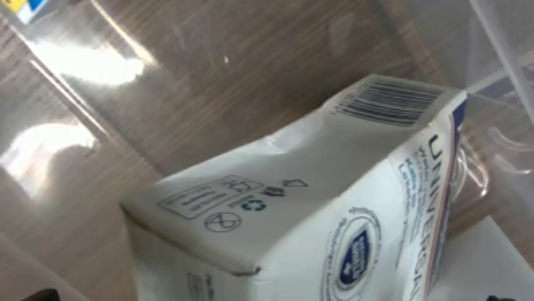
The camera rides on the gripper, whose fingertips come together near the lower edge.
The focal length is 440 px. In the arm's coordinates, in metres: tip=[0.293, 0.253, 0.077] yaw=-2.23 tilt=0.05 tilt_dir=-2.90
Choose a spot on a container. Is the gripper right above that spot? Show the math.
Container: pixel (258, 0)
Going straight down, the gripper lands at: (277, 299)
Gap right in the image ≈ -0.004 m
Gap up in the image ≈ 0.050 m
Image right, in the arm's axes = (cos(yaw), sin(yaw)) = (cos(-2.23), sin(-2.23)) = (-0.612, -0.790)
Image up, in the arm's axes = (-sin(yaw), cos(yaw)) = (0.790, -0.612)
Move = gap right · image right + gap up · image up = -0.004 · (-0.612, -0.790) + 0.050 · (0.790, -0.612) = (0.042, -0.027) m
New position = tip + move = (0.293, 0.253) + (0.042, -0.027) = (0.335, 0.226) m
Length of the move = √(0.042² + (-0.027)²) = 0.050 m
Lined up (within 0.02 m)? 0.050 ≥ 0.02, so no
